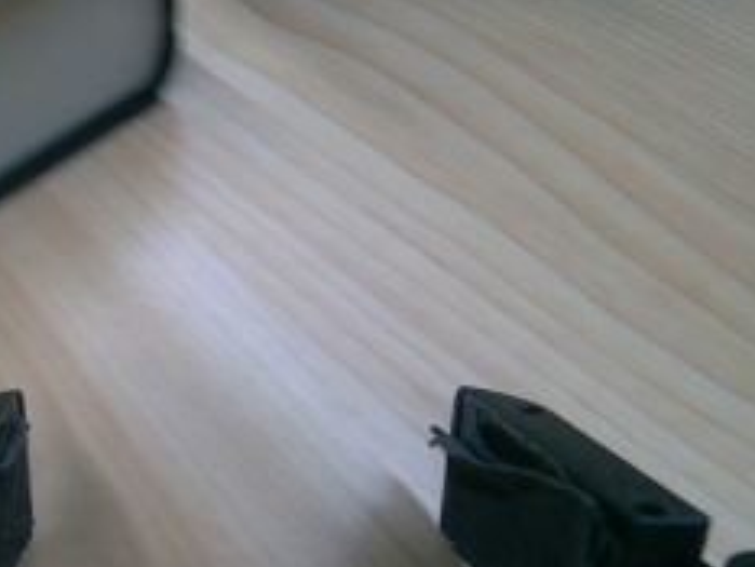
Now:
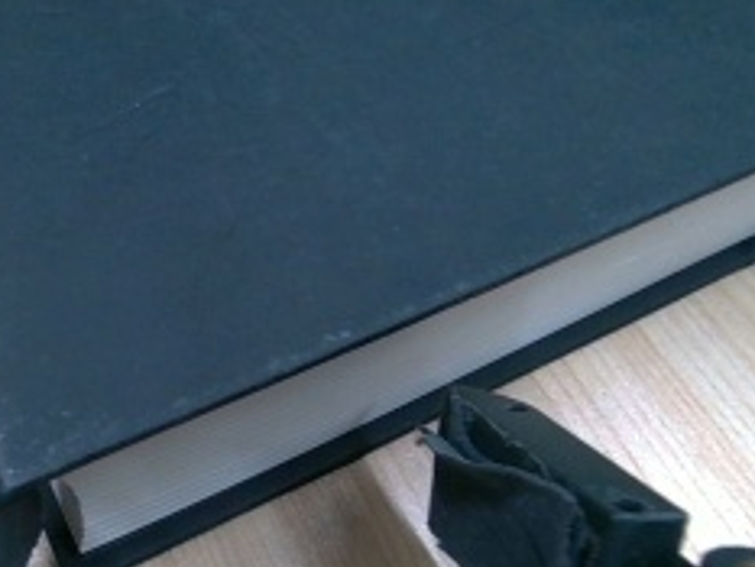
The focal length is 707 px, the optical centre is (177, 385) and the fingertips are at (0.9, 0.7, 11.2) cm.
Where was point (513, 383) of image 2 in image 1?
out of view
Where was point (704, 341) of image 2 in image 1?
[123, 210]
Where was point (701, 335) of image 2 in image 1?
[117, 202]
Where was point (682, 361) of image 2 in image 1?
[106, 236]
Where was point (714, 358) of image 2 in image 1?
[137, 227]
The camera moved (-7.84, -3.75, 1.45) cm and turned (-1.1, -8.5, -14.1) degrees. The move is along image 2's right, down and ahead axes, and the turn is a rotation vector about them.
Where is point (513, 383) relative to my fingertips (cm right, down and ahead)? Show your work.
In image 1: out of view, so can't triangulate
Depth ≈ 12.2 cm
Right of the camera = (x - centre x) × depth / focal length = (513 - 177) × 12.2 / 707 = 5.8 cm
Down from the camera = (y - centre y) × depth / focal length = (383 - 385) × 12.2 / 707 = 0.0 cm
From the fingertips = (right, down, depth) - fingertips = (5.8, 0.0, 12.2) - (0.9, 0.7, 11.2) = (4.9, -0.7, 1.0) cm
Between the fingers? maybe
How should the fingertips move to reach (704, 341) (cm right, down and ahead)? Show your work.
In image 1: (123, 210)
Lens distortion: small
Corrected for the turn = (123, 210) rotated by (1.1, 8.5, 14.1) degrees = (273, 200)
Parallax in x = 273 - 704 = -431 px
Pixels from centre = 273 - 177 = 96 px
Depth = (focal length × move right - pixels from centre × move ahead) / parallax = (707 × (-7.84) - 96 × 1.45) / (-431) = (-5542.88 - 139.2) / (-431) = -5682.08 / (-431) = 13.2 cm
Right of the camera ≈ 10.0 cm
Down from the camera ≈ -0.8 cm
From the fingertips = (right, down, depth) - fingertips = (10.0, -0.8, 13.2) - (0.9, 0.7, 11.2) = (9.1, -1.5, 2.0) cm
Between the fingers? no
